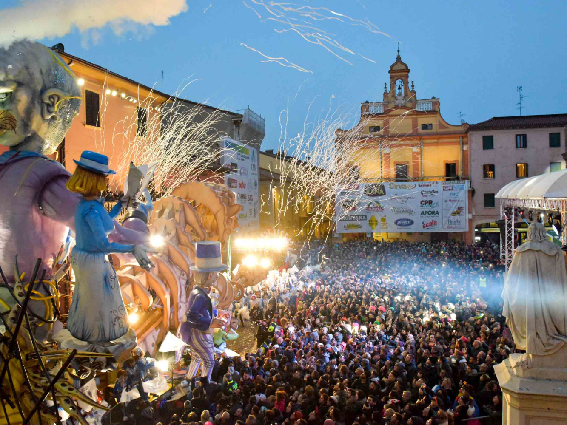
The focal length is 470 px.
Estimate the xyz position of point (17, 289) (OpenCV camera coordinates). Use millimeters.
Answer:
(-1722, 498, 3105)

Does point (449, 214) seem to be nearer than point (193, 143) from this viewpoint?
No

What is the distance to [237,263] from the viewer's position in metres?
16.3

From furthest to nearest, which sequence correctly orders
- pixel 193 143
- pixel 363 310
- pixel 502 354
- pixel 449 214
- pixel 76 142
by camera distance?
pixel 449 214, pixel 193 143, pixel 76 142, pixel 363 310, pixel 502 354

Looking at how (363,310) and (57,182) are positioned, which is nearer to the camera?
(57,182)

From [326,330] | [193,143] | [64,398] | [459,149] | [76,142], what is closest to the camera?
[64,398]

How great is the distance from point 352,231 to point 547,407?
23220 mm

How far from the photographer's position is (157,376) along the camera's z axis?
724cm

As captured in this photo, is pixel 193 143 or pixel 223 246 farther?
pixel 193 143

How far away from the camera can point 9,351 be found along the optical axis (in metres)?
2.48

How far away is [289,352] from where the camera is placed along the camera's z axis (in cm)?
793

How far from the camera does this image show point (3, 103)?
145 inches

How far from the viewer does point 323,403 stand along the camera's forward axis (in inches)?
235

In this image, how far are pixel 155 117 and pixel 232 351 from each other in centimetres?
947

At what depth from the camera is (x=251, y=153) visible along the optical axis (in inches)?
925

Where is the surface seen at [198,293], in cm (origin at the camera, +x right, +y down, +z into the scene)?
(-133, 127, 738)

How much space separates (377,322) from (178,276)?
4571mm

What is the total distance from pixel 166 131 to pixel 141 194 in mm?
13045

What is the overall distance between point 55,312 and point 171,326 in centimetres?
583

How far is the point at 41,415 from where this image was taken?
110 inches

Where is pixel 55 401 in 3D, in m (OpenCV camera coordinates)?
(-1.09, 0.90, 2.28)

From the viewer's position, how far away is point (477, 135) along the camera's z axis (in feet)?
107

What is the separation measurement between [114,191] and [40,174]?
9.73 metres
